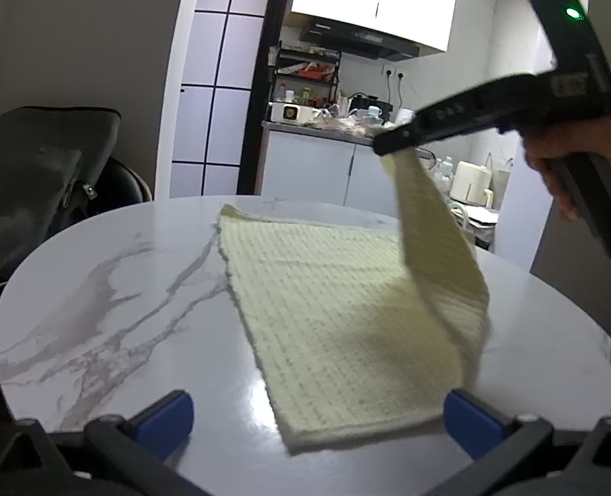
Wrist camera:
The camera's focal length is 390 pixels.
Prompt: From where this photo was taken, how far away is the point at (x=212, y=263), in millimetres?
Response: Looks like 318 mm.

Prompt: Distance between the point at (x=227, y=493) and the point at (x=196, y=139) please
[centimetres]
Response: Just about 266.0 cm.

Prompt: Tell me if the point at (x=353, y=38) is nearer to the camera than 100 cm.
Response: no

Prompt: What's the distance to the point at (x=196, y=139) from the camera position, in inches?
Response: The depth is 99.9 in.

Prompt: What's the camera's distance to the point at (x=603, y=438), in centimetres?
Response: Somewhere near 6.2 cm.

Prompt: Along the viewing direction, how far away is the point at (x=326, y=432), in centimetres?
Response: Estimated at 15.7 cm.

